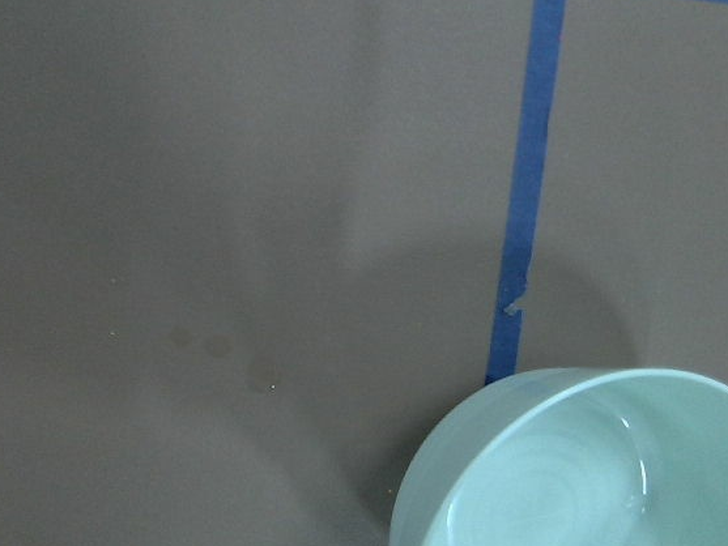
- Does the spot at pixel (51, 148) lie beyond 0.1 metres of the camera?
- Yes.
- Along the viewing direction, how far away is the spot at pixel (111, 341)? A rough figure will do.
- 18 centimetres.
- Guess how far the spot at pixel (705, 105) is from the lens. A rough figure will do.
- 19 centimetres.
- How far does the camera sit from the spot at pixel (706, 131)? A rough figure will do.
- 19 centimetres.
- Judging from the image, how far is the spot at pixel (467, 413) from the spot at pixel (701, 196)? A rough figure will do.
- 10 centimetres.
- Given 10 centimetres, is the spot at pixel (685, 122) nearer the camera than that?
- No.
